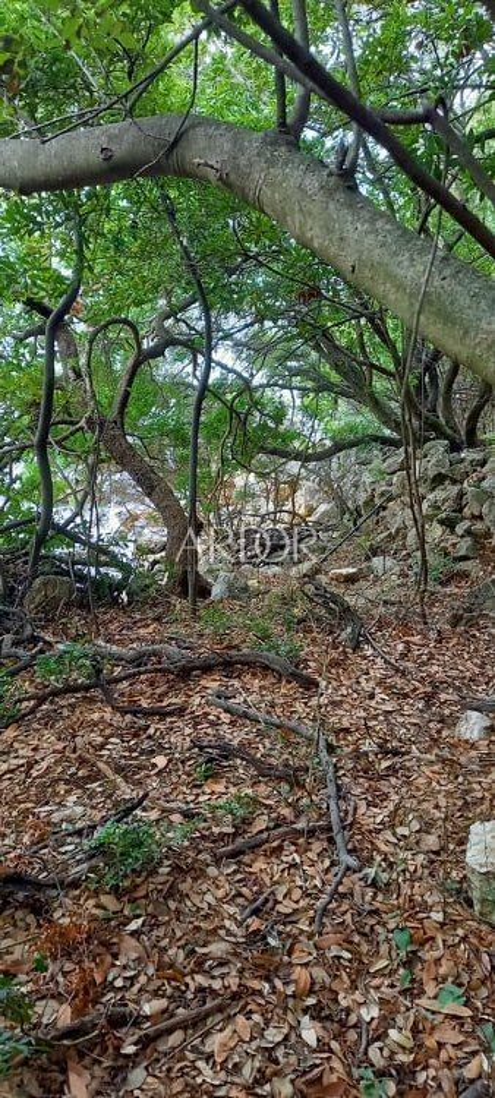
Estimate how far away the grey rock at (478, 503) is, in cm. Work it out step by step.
Endpoints: (477, 486), (477, 517)
Actual size ≈ 30.9 cm
Size in the image = 517 - 486 = 31 px
Focal length ≈ 620 px
Distance = focal length · actual size / size in the image = 620 · 30.9 / 31 = 618.0 cm
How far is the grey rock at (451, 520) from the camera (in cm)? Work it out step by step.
Endpoints: (435, 521), (464, 521)
Actual size ≈ 28.0 cm
Size in the image = 464 - 435 = 29 px
Distance = focal length · actual size / size in the image = 620 · 28.0 / 29 = 598.6 cm
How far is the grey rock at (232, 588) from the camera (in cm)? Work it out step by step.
Endpoints: (211, 589), (249, 589)
Actual size ≈ 33.0 cm
Size in the image = 249 - 211 = 38 px
Distance = focal length · actual size / size in the image = 620 · 33.0 / 38 = 538.4 cm
